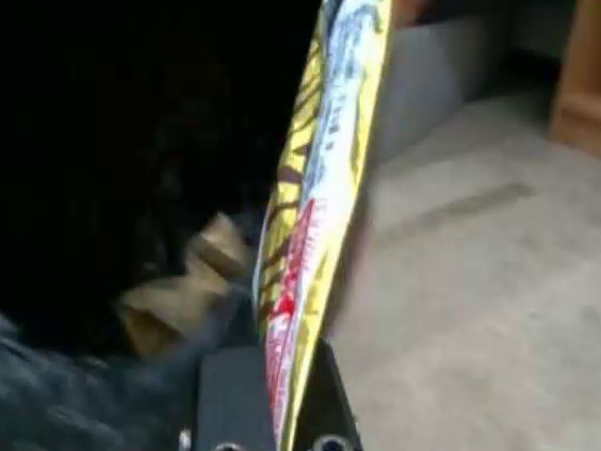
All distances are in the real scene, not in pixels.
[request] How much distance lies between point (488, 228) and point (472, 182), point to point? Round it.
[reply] Roughly 5 inches.
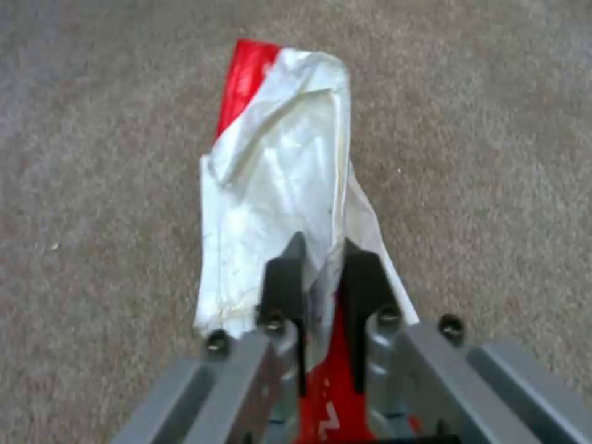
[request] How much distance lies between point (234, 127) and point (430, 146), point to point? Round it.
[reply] Roughly 4 inches.
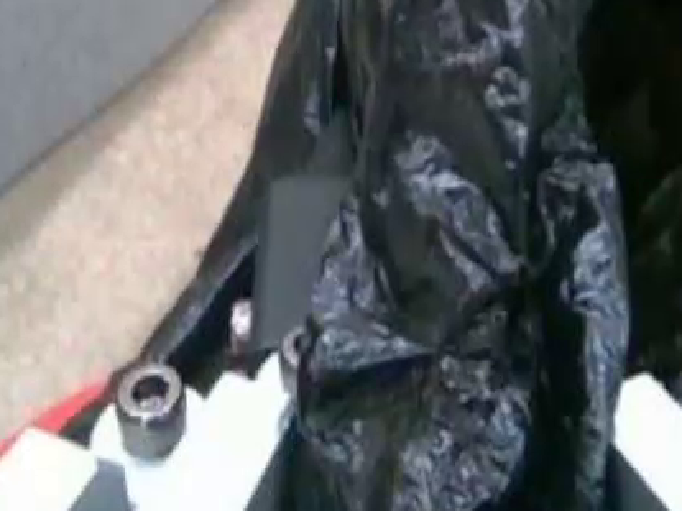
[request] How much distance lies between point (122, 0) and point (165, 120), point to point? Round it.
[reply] Roughly 3 inches.
